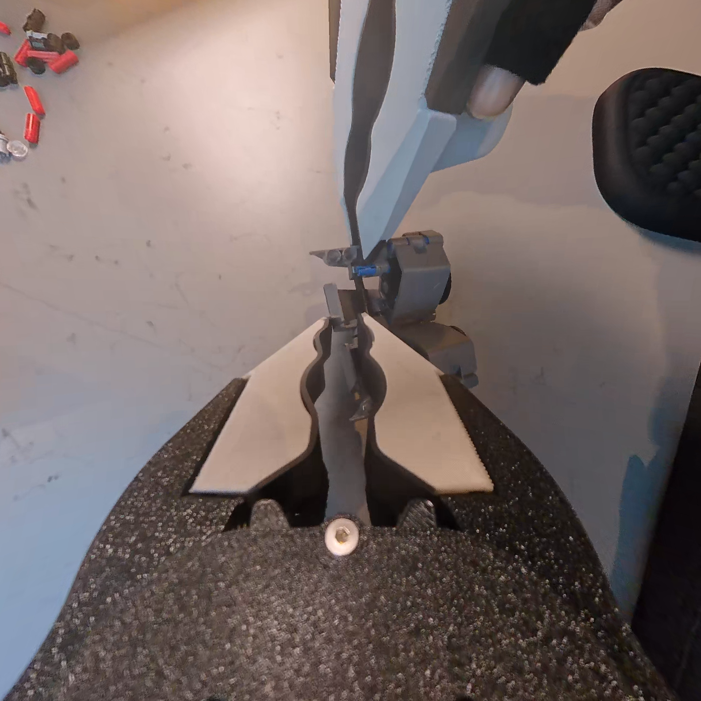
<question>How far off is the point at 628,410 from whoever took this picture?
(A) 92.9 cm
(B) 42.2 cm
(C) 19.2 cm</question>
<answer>(C) 19.2 cm</answer>
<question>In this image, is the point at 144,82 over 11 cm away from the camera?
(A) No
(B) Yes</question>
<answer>(B) Yes</answer>
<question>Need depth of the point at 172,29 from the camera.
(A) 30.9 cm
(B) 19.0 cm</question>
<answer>(B) 19.0 cm</answer>
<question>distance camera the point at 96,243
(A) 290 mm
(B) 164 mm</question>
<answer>(B) 164 mm</answer>
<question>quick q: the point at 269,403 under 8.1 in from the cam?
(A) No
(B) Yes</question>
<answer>(B) Yes</answer>
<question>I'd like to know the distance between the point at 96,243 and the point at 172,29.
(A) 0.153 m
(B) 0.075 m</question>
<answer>(A) 0.153 m</answer>
